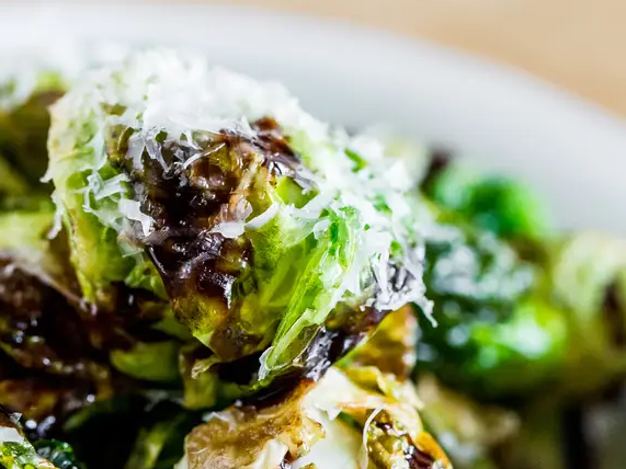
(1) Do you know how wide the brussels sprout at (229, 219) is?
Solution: 3.0 cm.
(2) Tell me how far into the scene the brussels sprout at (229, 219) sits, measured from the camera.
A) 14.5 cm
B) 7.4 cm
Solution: A
